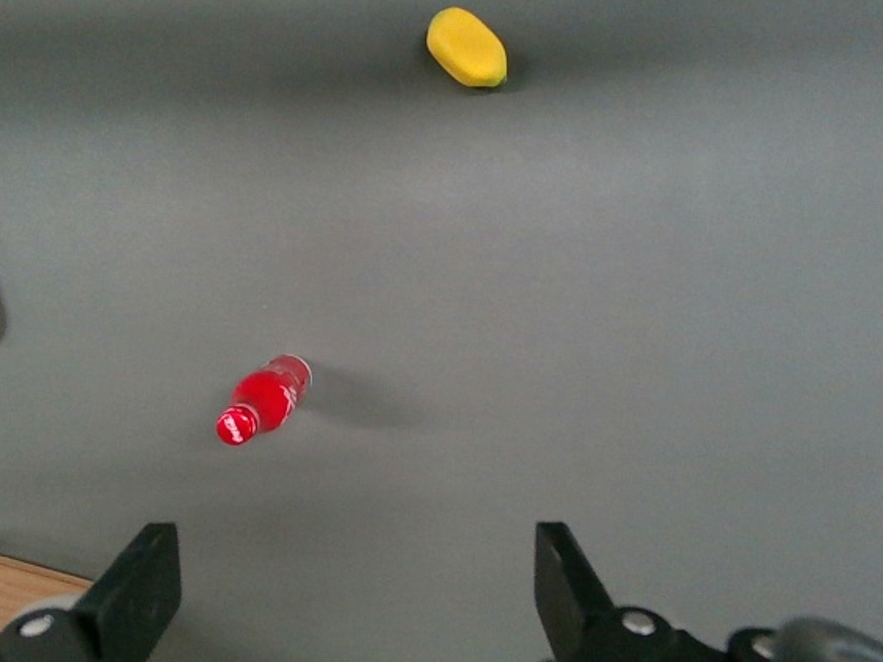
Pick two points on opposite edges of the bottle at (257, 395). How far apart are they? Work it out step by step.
Physical size: about 4.9 cm
Edge pixels: (242, 380), (283, 421)
Size in pixels = sqrt((283 - 242)^2 + (421 - 380)^2) = 58 px
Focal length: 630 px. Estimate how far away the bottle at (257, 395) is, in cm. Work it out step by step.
Distance from the camera = focal length * physical size / size in pixels = 630 * 4.9 / 58 = 53.2 cm
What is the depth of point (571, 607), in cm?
11.2
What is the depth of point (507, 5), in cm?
56.3
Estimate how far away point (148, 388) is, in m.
0.636
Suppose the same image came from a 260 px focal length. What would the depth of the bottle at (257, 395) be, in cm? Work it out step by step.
Distance from the camera = focal length * physical size / size in pixels = 260 * 4.9 / 58 = 22.0 cm
